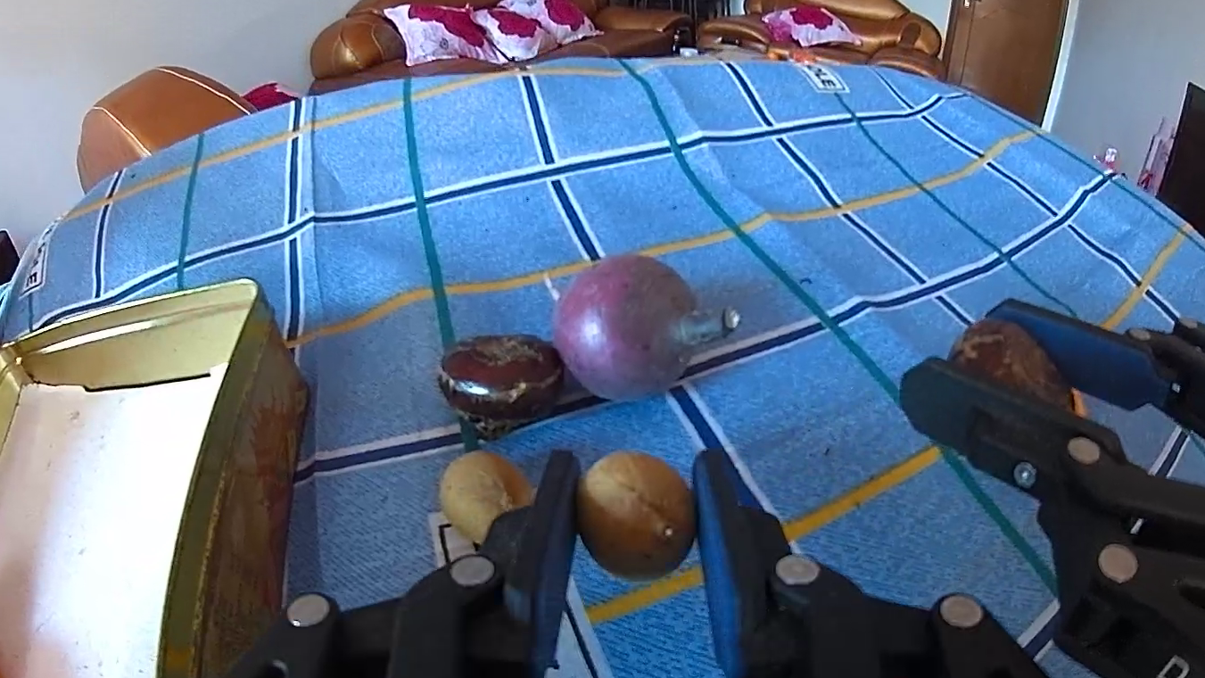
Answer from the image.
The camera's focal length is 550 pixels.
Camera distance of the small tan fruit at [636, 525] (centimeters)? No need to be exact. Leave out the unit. 10
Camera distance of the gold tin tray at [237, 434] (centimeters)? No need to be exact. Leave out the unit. 13
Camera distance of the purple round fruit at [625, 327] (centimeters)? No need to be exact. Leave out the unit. 17
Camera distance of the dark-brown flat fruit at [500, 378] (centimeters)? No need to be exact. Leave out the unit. 17
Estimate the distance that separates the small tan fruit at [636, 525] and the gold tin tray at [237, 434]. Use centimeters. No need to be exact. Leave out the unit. 12
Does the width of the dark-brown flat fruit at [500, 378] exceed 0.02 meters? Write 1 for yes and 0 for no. 1
